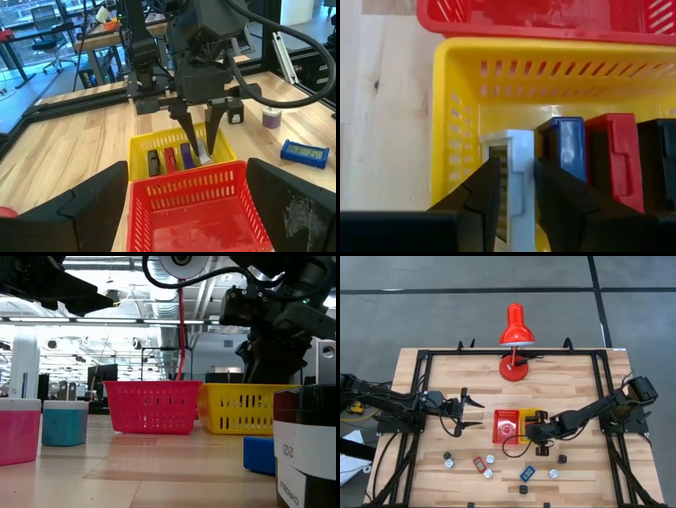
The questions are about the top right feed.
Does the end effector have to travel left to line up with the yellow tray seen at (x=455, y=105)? Yes.
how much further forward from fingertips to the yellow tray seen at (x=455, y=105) Around 6 millimeters.
